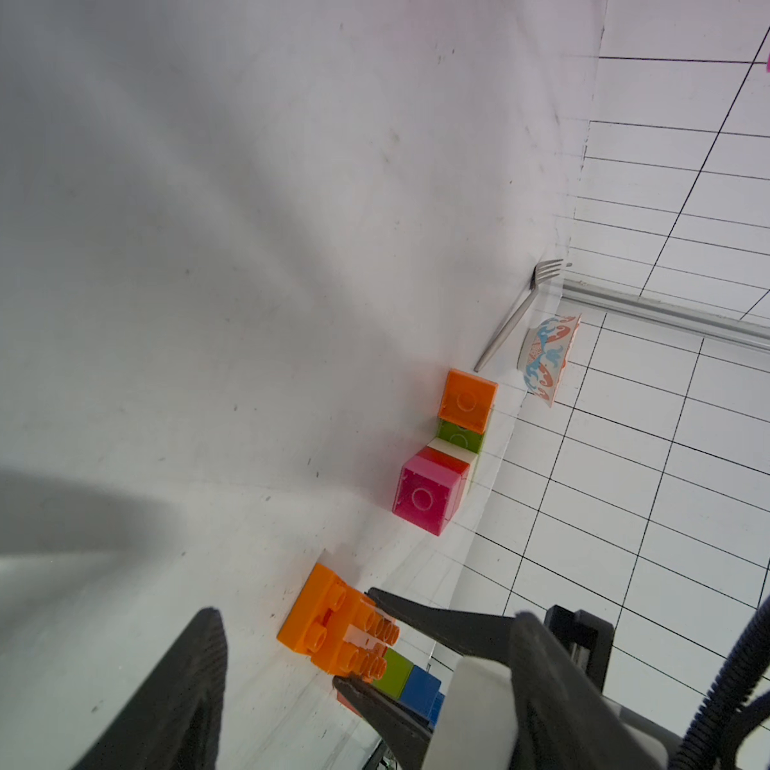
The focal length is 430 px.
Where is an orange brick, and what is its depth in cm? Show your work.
Position in the image: (470, 391)
Edge pixels: (460, 426), (474, 375)
Span in pixels = √((474 - 460)² + (426 - 375)²) = 53 px
Actual span ≈ 3.4 cm
Depth = focal length × actual span / span in pixels = 430 × 3.4 / 53 = 27.6 cm
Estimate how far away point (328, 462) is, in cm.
17.0
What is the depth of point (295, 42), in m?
0.091
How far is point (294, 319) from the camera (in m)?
0.122
